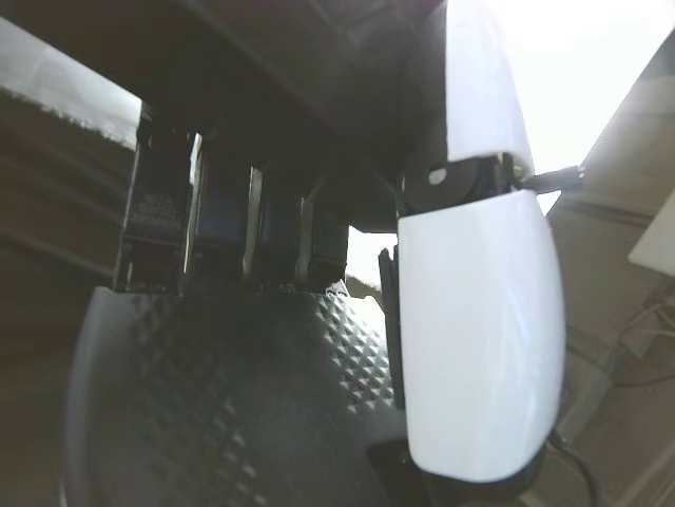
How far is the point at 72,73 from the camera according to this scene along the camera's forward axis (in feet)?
1.15

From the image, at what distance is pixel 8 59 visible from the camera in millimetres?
326

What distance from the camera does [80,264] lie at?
0.51m
